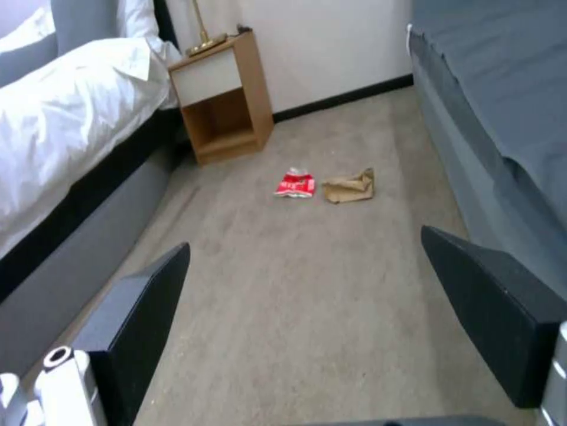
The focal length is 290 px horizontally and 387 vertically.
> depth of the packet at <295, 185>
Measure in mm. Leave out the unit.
1142
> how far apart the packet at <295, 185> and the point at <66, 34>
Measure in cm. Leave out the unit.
130.0
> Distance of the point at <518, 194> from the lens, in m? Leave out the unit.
0.355
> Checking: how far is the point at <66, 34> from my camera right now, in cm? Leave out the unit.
143.5
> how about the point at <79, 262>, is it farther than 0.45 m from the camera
yes
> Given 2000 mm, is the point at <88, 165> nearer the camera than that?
yes
